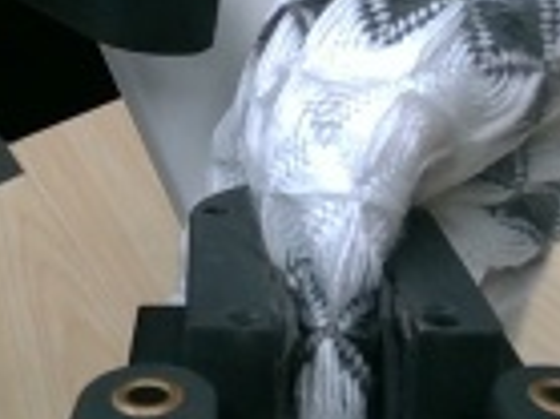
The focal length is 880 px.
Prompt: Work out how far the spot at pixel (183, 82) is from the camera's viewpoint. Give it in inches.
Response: 5.1 inches

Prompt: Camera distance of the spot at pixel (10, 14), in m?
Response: 1.166 metres

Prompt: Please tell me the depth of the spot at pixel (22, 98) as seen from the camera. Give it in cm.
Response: 123.8 centimetres

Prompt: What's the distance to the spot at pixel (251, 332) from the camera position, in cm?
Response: 7.9 centimetres

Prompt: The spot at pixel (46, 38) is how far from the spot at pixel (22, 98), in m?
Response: 0.098 metres

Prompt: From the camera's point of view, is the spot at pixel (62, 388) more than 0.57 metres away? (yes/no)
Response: no

